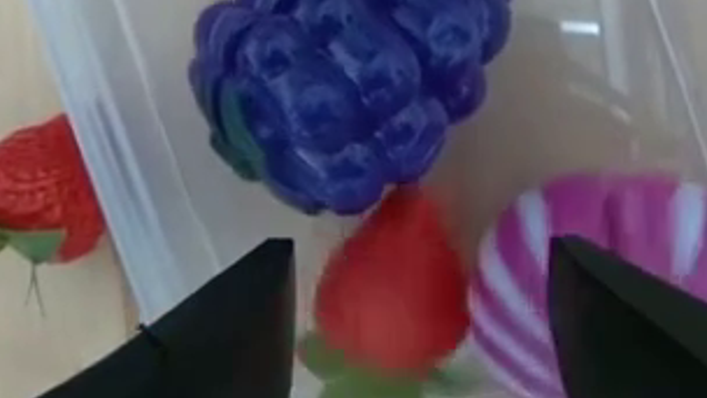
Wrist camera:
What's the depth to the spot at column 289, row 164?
125 mm
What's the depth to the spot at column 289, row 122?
122 mm
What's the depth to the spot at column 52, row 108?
180 mm
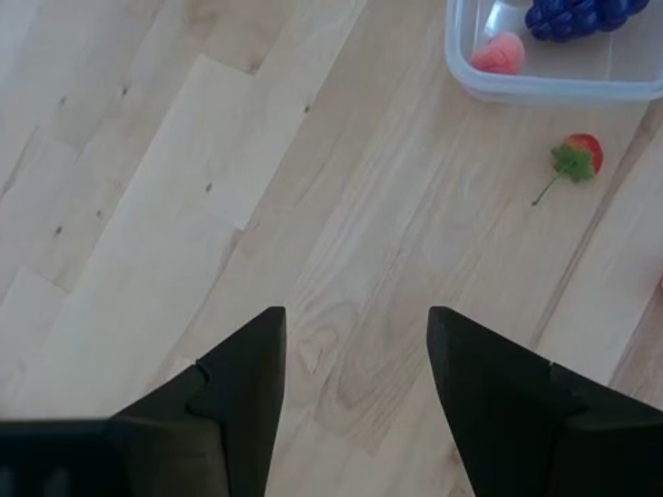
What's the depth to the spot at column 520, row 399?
67 mm
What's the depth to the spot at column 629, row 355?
254 mm
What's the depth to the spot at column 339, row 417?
273 mm
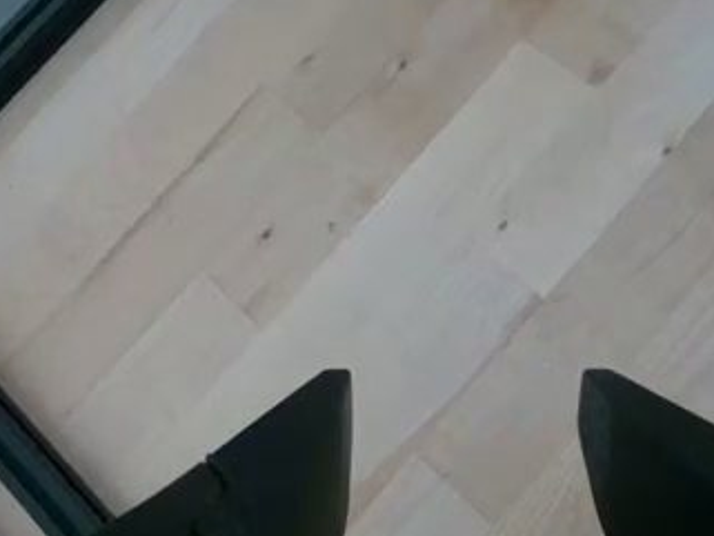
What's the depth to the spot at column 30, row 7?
415 mm
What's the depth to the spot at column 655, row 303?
315 mm
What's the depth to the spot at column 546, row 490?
306 mm
